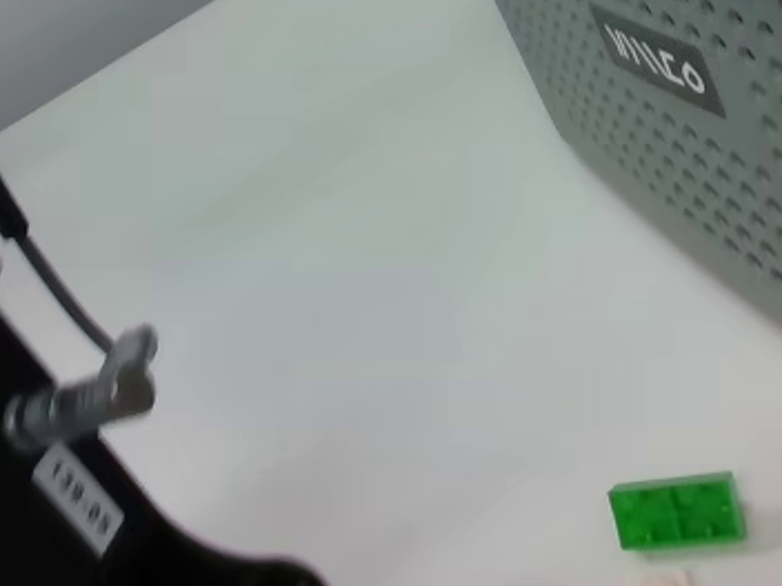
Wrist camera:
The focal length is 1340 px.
Input: Looking at the green block, how wide is it? In meters, please.
Output: 0.018
Input: Depth estimate for the green block, please. In meters, please.
Output: 0.358
Input: Compute the real length of the green block. In meters, please.
Output: 0.033
